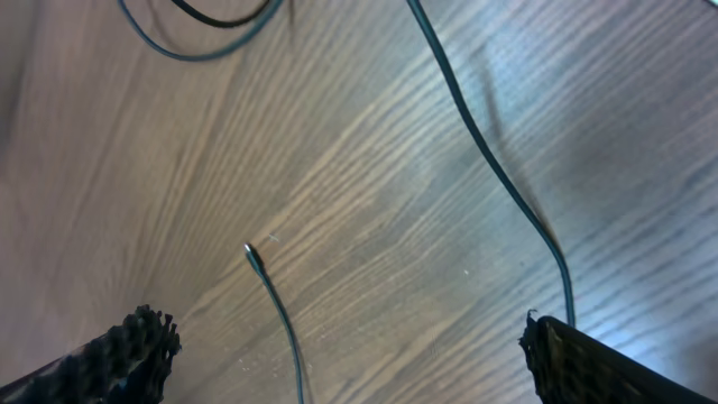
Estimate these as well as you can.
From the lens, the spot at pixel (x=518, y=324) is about 26.3 centimetres away.
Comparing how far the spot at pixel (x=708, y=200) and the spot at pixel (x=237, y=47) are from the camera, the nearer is the spot at pixel (x=708, y=200).
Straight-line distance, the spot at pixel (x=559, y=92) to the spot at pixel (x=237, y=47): 25.0 centimetres.
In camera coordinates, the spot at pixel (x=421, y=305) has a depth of 29.4 centimetres.
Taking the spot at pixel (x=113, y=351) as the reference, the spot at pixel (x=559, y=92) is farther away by 14.6 centimetres.
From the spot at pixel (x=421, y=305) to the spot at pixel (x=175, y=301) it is 31.1 centimetres.
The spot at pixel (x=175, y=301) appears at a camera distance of 44.1 centimetres.
